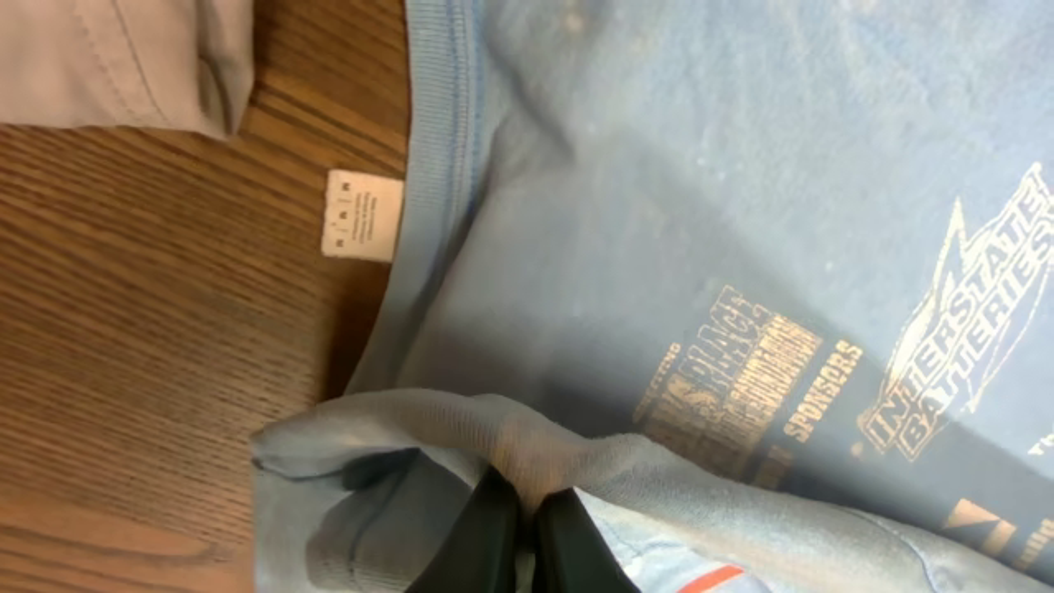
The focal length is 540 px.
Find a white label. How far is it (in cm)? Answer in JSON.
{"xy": [358, 214], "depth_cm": 16.8}
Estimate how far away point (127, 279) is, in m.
0.16
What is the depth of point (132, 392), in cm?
17.3
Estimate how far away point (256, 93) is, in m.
0.15
